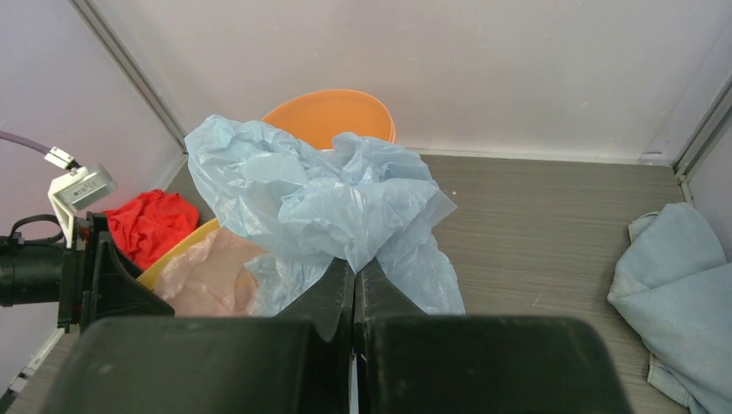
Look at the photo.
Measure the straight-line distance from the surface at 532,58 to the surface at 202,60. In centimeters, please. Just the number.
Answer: 68.6
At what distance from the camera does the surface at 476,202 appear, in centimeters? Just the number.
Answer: 73.7
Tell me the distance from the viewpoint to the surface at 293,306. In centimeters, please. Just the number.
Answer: 8.8
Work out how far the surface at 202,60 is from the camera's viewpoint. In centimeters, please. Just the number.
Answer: 83.6
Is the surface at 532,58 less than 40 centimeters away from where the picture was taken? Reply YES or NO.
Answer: NO
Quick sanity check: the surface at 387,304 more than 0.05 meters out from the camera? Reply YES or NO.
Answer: YES
